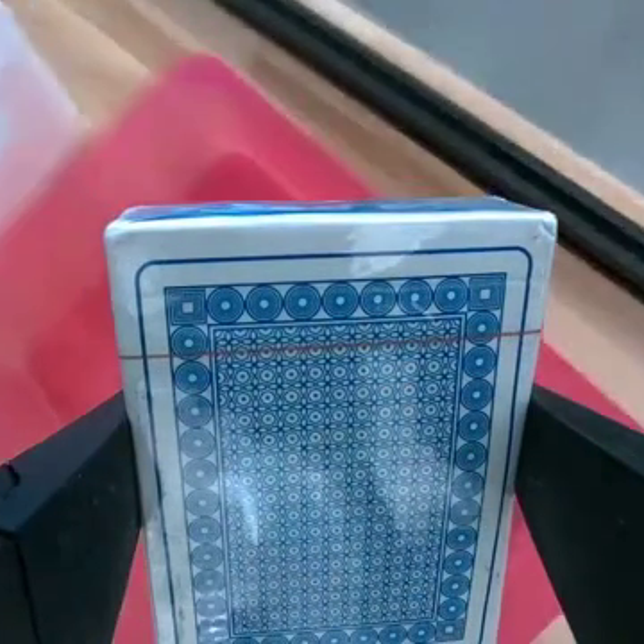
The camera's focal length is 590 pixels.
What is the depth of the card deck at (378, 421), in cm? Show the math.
Real span ≈ 6.3 cm
Endpoints: (131, 421), (523, 421)
Span in the image = 523 - 131 = 392 px
Depth = focal length * real span / span in the image = 590 * 6.3 / 392 = 9.5 cm
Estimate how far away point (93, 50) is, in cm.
34.3
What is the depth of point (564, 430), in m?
0.085
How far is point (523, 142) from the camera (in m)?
0.259
